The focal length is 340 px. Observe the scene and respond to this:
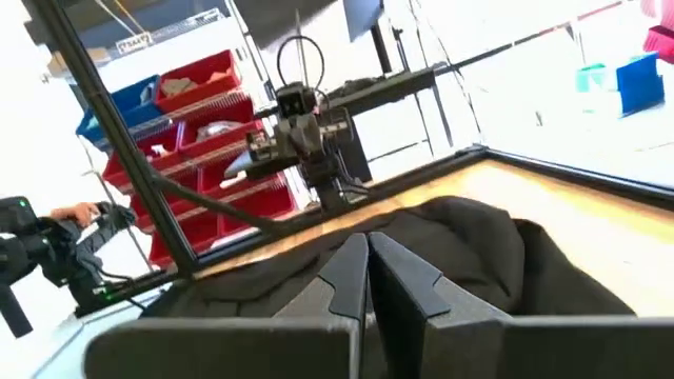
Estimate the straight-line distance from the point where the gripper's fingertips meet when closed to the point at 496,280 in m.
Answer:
0.20

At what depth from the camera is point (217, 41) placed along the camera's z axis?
2828 mm

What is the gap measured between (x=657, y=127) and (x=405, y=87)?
104.37 inches

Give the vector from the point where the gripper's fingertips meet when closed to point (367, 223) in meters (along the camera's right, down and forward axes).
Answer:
(0.027, 0.025, 0.339)

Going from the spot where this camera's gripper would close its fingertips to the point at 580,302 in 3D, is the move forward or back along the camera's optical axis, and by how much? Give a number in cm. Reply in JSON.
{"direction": "forward", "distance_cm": 12.3}

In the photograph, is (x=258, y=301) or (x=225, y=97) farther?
(x=225, y=97)

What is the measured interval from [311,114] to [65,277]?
2.216 ft

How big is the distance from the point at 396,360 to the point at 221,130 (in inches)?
104.19

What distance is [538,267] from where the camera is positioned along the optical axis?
0.26 meters

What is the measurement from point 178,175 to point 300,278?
238.0 centimetres

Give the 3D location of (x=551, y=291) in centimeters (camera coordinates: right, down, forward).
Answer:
(15.4, 7.3, 24.4)

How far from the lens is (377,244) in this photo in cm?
9.3

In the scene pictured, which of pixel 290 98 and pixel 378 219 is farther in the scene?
pixel 290 98

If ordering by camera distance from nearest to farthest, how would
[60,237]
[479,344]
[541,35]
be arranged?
[479,344], [60,237], [541,35]

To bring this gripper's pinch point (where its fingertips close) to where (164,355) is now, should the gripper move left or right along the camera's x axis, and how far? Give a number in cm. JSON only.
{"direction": "left", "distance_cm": 2.9}

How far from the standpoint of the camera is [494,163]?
0.73 m

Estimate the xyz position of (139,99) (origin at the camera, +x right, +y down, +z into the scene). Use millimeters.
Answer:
(-1445, -666, 2455)

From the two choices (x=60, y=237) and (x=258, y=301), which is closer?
(x=258, y=301)

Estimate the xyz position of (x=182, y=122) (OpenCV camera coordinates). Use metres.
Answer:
(-1.167, -0.513, 2.543)

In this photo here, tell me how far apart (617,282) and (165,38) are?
333.3cm

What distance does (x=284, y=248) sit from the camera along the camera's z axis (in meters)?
0.70

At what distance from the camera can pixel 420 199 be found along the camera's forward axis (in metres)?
0.69

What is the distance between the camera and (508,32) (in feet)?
11.85

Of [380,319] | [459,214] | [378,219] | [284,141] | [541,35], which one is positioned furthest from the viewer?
[541,35]

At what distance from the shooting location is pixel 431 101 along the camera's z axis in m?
3.66

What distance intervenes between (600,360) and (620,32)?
4.53 meters

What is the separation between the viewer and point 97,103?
2.162 feet
